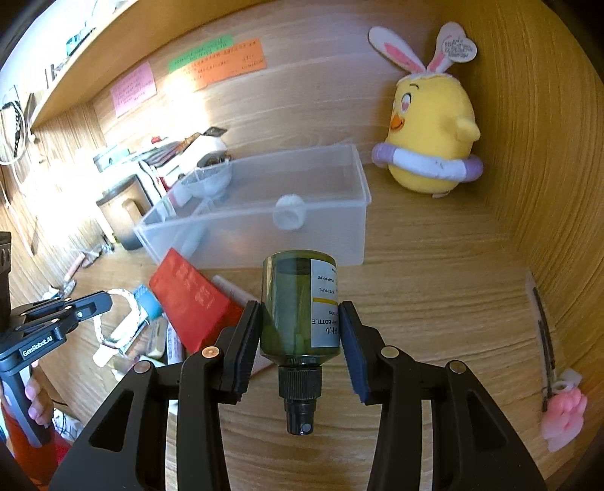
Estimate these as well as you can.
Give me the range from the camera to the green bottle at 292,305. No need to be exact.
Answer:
0.10 m
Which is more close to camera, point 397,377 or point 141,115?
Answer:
point 397,377
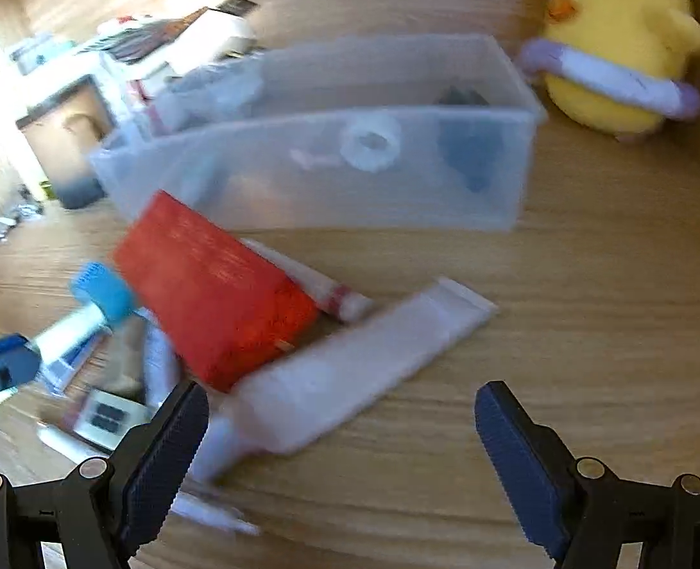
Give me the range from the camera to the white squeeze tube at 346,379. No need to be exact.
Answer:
0.15 m
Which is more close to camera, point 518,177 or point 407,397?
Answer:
point 407,397
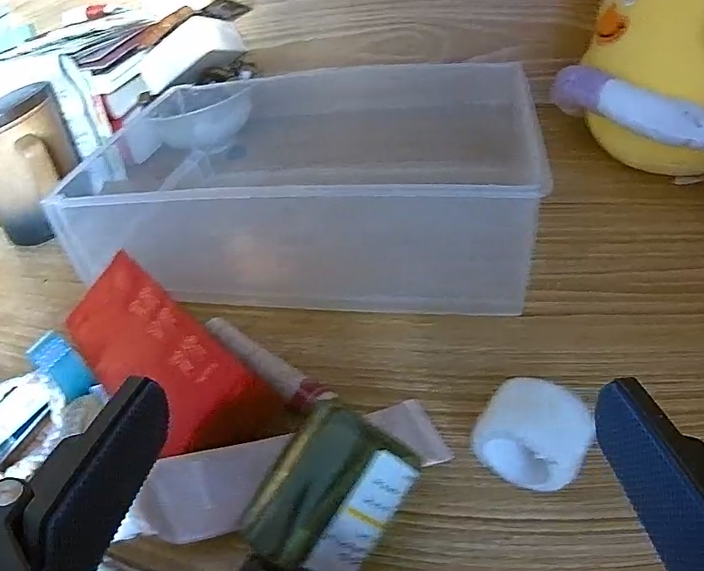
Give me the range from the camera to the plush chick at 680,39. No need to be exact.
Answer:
0.22 m
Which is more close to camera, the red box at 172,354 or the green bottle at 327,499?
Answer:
the green bottle
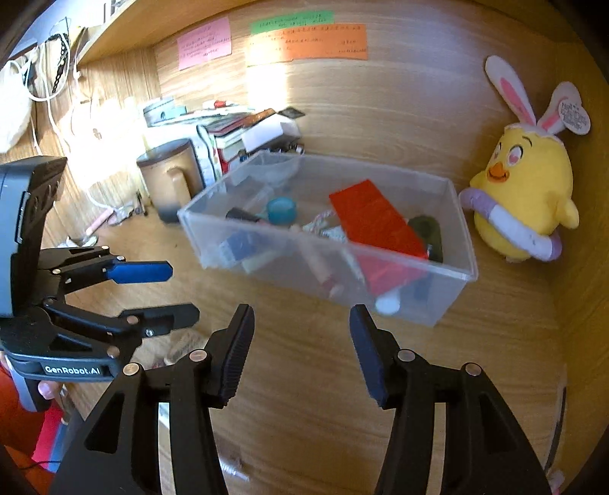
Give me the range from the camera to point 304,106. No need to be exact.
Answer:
0.34 m
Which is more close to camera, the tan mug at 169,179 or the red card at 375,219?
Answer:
the red card
